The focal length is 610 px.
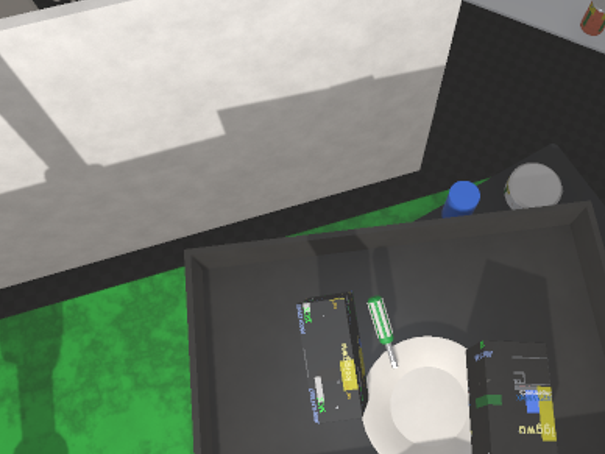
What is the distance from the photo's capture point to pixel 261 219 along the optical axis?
1699 millimetres

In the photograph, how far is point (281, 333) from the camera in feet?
2.961

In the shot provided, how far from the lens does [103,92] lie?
1.076 meters

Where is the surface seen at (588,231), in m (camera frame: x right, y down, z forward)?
(0.425, 0.006, 0.865)

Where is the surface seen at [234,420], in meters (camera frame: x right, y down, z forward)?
(-0.095, 0.274, 0.862)

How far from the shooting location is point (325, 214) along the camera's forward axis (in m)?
1.691

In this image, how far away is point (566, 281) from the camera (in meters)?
0.898

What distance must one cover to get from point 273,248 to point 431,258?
24.4 cm

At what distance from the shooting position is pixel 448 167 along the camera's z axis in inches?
67.59

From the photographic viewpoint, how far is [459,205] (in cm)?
87.8

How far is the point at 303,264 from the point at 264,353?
147mm

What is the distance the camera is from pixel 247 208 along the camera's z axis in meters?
1.640

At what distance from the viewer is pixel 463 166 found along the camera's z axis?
171.5 centimetres

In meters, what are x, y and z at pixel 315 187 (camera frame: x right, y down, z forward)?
(0.037, -0.104, 1.640)
